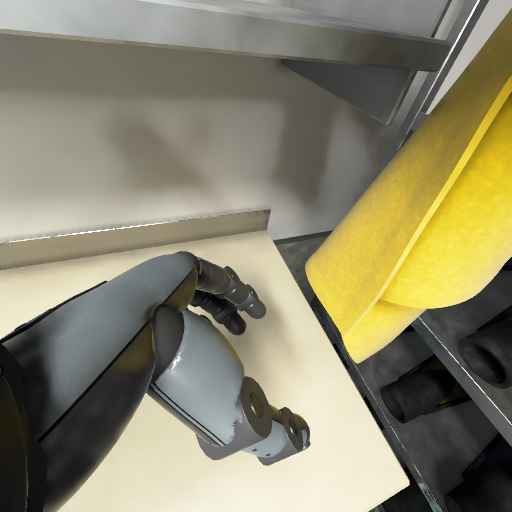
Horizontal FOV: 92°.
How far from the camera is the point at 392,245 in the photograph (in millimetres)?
170

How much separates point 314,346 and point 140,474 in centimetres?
33.1

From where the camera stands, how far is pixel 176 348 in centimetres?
8.0

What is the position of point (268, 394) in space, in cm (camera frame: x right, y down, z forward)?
(2.1, 23.4, 41.5)

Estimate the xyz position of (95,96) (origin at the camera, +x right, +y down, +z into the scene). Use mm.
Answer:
(-244, -243, 375)

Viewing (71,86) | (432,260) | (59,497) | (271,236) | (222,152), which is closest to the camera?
(59,497)

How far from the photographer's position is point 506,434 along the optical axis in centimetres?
46.4

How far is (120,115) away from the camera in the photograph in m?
0.403

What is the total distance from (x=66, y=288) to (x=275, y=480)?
0.510 meters

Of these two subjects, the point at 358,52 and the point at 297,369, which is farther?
the point at 297,369

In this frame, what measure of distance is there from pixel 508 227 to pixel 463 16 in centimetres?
51.4

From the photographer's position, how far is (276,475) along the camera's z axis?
346 mm

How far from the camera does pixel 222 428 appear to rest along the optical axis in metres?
0.085

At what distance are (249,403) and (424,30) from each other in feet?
1.008

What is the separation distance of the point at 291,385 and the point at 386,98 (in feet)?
1.416

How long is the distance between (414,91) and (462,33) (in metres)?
0.136

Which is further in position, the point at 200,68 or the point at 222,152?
the point at 222,152

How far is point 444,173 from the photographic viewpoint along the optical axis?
135 mm

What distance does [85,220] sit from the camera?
1.674 ft

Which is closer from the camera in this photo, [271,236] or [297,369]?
[297,369]

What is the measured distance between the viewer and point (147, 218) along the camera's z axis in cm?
55.7

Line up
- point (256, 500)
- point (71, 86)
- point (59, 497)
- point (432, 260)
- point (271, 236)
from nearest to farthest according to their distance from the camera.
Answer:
point (59, 497)
point (432, 260)
point (256, 500)
point (71, 86)
point (271, 236)

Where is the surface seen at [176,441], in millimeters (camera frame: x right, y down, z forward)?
(-116, 270, 358)
